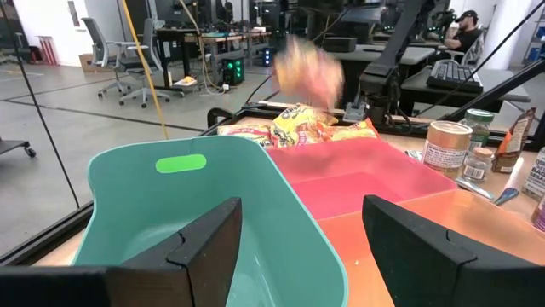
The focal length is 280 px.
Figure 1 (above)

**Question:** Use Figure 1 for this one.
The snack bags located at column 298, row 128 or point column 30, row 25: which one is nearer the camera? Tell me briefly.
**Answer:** The snack bags located at column 298, row 128, I think.

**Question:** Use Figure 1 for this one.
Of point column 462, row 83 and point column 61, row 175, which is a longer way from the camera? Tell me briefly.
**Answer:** I think point column 61, row 175.

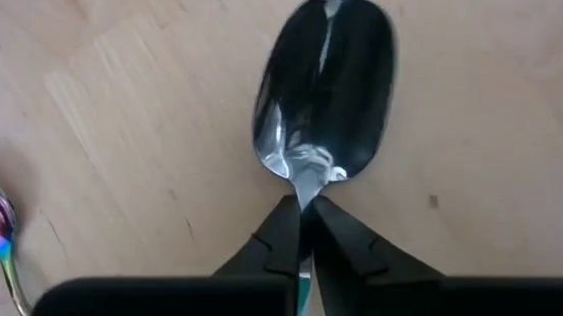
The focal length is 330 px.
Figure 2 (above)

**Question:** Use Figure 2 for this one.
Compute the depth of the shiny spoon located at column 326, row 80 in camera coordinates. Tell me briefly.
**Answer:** The depth is 10 cm.

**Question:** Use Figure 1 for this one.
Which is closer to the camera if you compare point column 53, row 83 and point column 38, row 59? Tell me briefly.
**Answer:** That would be point column 53, row 83.

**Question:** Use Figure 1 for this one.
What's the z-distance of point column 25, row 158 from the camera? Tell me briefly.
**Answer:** Depth: 240 cm.

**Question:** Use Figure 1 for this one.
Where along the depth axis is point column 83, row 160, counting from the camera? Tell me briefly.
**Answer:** 237 cm, roughly.

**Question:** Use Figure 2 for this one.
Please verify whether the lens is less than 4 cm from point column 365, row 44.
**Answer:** No

